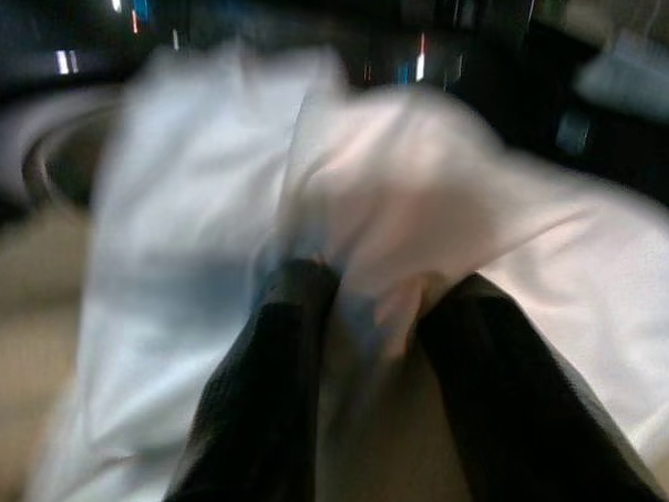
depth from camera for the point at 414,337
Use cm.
8.0 cm.

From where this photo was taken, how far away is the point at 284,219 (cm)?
10.5 cm.

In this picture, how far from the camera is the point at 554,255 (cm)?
10.5 cm.

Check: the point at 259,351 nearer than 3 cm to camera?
No.

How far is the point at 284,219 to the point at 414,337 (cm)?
4.3 cm.

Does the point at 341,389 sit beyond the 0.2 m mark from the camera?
No.

